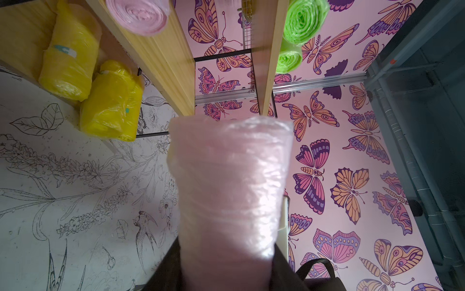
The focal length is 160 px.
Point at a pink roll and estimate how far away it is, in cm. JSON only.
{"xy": [141, 15], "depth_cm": 16.4}
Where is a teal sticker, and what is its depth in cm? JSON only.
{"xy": [70, 52], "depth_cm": 23.9}
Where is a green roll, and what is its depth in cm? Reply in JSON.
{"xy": [307, 12], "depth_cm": 17.6}
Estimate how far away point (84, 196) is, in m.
0.292
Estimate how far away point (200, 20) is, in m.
0.558
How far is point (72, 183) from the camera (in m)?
0.274
